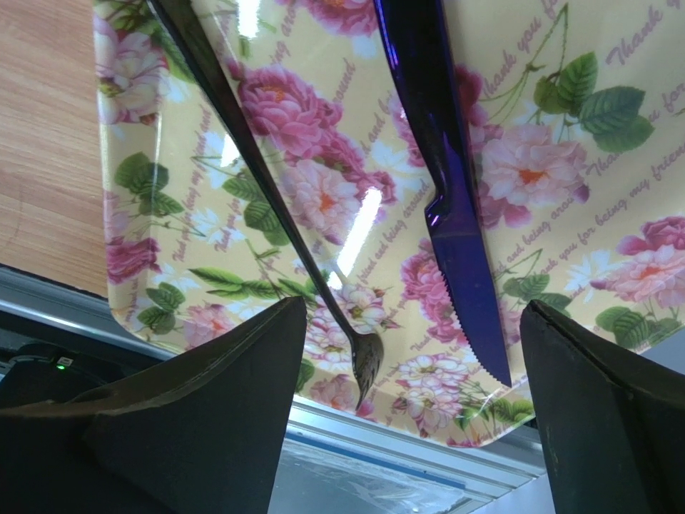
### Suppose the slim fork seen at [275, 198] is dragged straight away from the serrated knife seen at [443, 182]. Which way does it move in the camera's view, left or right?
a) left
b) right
a) left

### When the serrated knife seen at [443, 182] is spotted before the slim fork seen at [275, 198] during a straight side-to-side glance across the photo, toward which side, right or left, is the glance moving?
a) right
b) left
b) left

